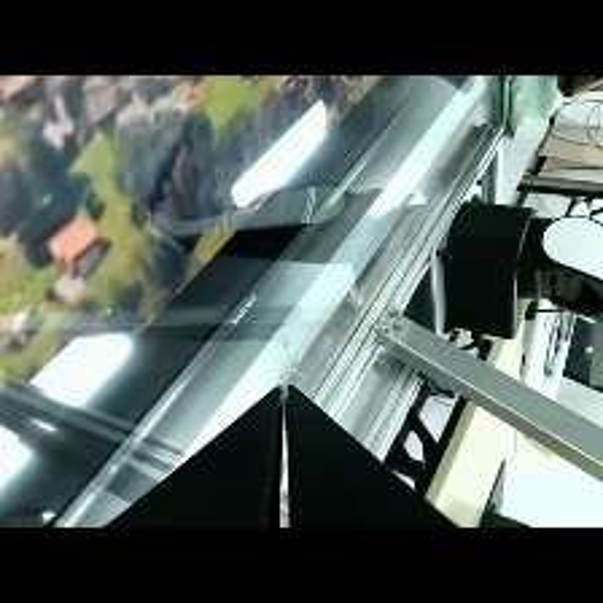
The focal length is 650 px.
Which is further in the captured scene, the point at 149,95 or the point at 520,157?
the point at 520,157

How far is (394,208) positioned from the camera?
1.798 ft

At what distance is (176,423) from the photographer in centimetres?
38.2

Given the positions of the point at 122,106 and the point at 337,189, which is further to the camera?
the point at 337,189

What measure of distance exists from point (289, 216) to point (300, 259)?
0.035 metres

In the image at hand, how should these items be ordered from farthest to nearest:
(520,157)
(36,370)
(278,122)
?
(520,157) > (278,122) > (36,370)

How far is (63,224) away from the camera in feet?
0.965

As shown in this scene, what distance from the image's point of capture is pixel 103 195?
0.310 metres

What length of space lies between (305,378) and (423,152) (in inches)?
9.62

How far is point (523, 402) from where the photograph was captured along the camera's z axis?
18.02 inches

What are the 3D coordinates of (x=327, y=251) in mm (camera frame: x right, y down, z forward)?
(34, -45, 482)

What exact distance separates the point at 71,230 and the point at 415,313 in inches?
16.11

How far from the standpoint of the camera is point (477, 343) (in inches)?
28.34

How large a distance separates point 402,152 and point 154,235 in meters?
0.290

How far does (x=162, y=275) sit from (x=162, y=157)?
0.063 metres

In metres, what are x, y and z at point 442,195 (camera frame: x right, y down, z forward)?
(0.164, -0.118, 0.654)

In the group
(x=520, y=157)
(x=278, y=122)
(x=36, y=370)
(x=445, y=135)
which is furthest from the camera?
(x=520, y=157)

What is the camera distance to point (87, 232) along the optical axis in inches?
12.06

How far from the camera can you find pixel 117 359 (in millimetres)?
337

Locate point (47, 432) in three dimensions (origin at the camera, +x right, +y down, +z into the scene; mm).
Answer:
(-112, 57, 309)

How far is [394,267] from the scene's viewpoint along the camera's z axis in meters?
0.583

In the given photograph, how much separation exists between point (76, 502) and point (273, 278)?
0.627 ft
